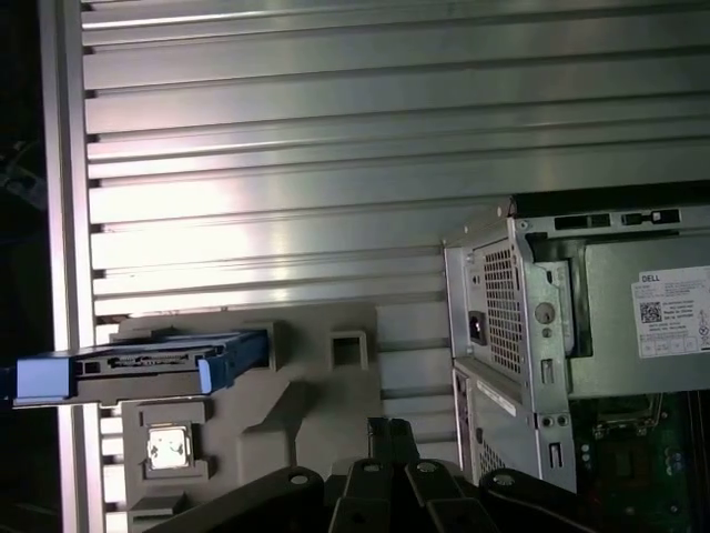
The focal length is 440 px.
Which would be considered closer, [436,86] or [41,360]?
[41,360]

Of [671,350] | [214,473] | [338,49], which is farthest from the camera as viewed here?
[338,49]

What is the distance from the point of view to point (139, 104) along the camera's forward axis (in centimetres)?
38.4

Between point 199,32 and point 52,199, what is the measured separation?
19.5 cm

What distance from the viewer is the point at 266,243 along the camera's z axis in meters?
0.38

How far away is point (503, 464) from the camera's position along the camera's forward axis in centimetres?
24.9

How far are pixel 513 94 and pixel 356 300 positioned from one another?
226mm

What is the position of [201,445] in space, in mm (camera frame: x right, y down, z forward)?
(-128, 144, 362)

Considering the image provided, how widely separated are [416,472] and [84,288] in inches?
14.48

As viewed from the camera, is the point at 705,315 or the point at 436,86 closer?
the point at 705,315

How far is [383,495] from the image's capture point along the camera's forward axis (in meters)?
0.10

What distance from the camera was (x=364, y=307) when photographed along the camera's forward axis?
37.3 cm

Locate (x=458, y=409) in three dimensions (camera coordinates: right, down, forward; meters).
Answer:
(0.084, 0.111, 0.354)

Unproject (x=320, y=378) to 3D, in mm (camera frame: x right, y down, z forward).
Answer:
(-29, 89, 368)

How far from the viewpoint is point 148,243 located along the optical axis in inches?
14.93

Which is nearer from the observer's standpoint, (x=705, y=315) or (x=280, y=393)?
(x=705, y=315)

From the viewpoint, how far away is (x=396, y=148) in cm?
38.1

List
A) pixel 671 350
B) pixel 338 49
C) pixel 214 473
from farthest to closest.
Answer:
pixel 338 49 > pixel 214 473 > pixel 671 350

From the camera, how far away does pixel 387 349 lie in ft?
1.23

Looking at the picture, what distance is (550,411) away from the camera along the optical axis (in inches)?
7.86

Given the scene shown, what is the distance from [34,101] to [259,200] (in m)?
1.23

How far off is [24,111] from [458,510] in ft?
5.10
